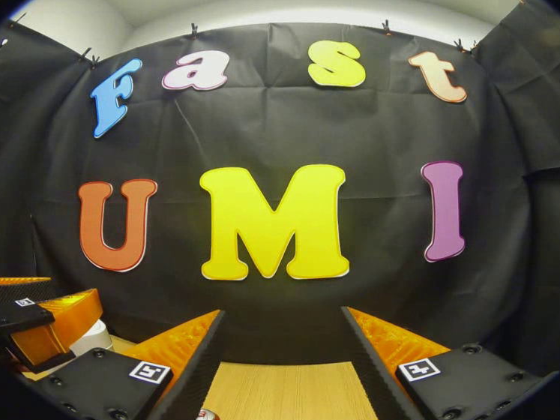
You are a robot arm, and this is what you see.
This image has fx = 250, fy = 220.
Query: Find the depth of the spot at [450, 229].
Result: The camera is 54.4 cm from the spot at [450, 229].
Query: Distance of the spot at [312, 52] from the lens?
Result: About 65.6 cm from the camera.
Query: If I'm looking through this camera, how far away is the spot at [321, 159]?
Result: 60.1 cm or so.
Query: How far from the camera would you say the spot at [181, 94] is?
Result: About 64.8 cm from the camera.
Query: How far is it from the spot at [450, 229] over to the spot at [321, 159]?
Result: Somewhere around 42.8 cm.
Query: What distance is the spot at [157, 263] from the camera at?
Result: The camera is 58.8 cm from the spot at [157, 263].
